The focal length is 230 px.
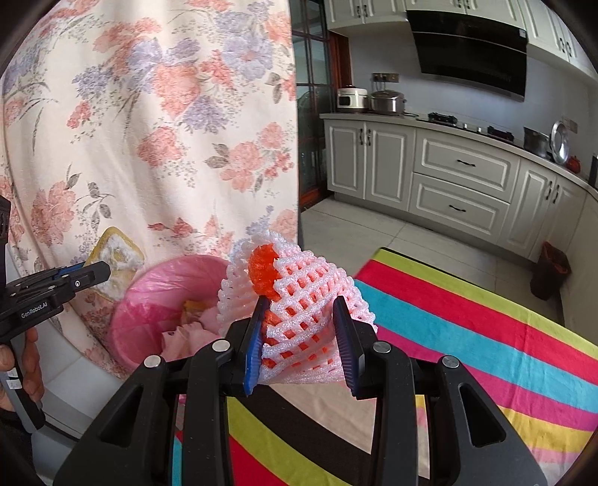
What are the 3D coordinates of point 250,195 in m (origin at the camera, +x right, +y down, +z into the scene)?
(-0.112, -0.118, 0.509)

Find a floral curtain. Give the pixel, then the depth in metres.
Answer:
[149, 131], 0.274 metres

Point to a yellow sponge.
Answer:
(115,257)

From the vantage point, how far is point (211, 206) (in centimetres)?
44.1

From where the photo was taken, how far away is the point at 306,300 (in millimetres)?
113

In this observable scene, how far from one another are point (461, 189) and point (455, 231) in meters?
0.329

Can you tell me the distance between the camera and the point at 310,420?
222 millimetres

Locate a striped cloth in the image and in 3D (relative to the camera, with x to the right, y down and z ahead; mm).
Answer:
[486, 336], at (300, 145, 260)

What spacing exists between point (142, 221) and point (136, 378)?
1.283 ft

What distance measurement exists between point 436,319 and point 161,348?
1.657ft

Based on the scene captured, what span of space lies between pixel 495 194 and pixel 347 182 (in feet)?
3.902

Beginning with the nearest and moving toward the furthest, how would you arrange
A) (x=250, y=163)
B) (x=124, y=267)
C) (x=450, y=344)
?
(x=124, y=267)
(x=450, y=344)
(x=250, y=163)

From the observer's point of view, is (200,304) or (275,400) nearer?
(275,400)

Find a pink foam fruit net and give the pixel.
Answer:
(299, 295)

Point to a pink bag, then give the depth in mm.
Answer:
[149,299], 363 mm

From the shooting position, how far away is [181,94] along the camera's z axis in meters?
0.310

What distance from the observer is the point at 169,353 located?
319 millimetres

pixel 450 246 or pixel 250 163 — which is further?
pixel 450 246

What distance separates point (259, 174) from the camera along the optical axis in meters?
0.507

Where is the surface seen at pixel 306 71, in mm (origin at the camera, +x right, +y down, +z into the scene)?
(55, -1521, 1583)

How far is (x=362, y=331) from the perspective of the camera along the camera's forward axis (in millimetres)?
87

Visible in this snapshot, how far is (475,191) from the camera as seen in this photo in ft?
3.754
